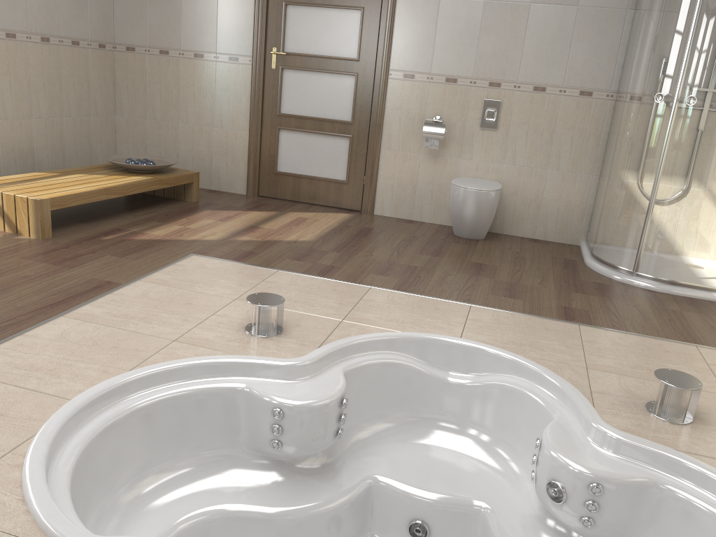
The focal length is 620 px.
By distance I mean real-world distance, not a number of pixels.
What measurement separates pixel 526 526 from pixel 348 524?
0.61 metres

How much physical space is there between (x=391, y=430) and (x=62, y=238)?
83.5 inches

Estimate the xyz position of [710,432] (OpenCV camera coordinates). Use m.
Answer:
(1.15, 0.53, 2.02)

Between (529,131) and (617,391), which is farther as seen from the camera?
(529,131)

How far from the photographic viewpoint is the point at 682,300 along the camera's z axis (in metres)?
3.40

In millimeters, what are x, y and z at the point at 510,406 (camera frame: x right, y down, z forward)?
(582, 529, 2373)

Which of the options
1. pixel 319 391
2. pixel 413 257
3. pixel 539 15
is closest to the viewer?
pixel 319 391

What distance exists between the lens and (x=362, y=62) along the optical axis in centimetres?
452

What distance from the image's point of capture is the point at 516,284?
3.39 m

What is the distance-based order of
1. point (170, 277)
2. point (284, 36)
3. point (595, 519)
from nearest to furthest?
point (595, 519)
point (170, 277)
point (284, 36)

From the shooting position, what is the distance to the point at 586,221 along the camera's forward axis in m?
4.37

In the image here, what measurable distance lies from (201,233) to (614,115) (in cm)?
274

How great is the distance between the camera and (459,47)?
4.30 meters

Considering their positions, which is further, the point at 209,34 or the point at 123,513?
the point at 209,34

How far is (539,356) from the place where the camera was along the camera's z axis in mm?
2479

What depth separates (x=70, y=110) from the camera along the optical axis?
465cm

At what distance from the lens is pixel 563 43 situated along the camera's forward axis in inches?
162

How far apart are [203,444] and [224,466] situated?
0.11 meters

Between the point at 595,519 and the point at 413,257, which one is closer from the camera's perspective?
the point at 595,519

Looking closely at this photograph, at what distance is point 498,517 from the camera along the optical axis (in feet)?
6.95

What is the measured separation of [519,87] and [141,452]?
343 centimetres

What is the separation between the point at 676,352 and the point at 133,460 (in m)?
2.21

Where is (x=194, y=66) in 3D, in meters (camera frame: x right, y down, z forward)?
(-1.29, -1.58, 4.86)
